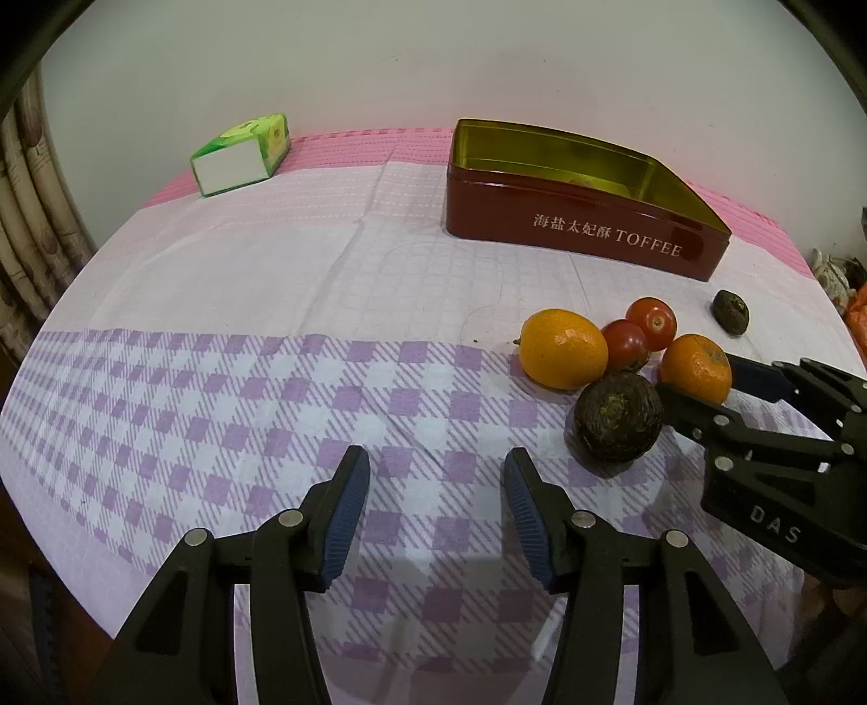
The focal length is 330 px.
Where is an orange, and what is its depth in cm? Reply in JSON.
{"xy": [564, 351], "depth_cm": 12.5}
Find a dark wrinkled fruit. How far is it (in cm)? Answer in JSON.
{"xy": [618, 412], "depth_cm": 11.2}
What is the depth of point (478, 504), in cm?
11.5
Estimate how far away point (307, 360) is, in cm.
15.3
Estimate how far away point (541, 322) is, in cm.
13.1
